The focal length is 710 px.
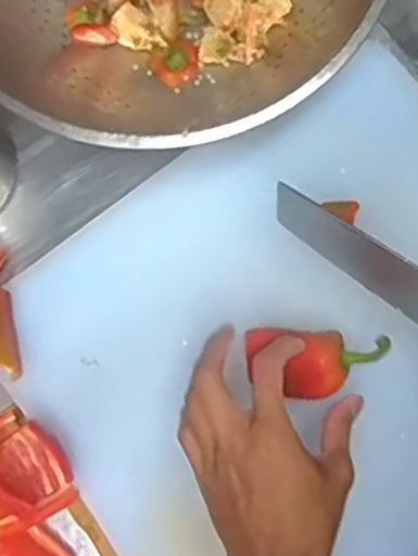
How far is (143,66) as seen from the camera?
0.606m

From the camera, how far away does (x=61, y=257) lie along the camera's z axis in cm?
54.9

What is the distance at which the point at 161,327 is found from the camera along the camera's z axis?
0.555 m

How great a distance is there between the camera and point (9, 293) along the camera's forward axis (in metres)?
0.530

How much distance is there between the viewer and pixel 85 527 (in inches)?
21.18

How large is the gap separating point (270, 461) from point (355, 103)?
0.920ft

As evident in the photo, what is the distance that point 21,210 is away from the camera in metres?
0.604

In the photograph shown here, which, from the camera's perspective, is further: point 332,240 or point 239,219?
point 239,219

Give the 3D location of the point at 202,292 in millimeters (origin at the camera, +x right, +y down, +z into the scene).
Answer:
(-4, 10, 562)

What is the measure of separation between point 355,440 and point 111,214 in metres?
0.253

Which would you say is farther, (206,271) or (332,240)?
(206,271)

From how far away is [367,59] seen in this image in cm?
53.5

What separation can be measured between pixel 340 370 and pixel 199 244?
0.153m

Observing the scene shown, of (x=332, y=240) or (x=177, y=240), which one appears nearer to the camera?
(x=332, y=240)

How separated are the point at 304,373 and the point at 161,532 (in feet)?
0.501

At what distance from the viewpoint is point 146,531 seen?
1.699ft

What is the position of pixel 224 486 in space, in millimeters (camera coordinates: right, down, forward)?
(10, 123, 437)

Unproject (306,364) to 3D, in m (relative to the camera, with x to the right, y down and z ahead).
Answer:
(0.067, 0.058, 0.488)

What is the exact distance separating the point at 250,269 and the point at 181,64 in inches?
7.25

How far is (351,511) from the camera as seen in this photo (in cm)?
52.2

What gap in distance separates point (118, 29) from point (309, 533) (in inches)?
16.27
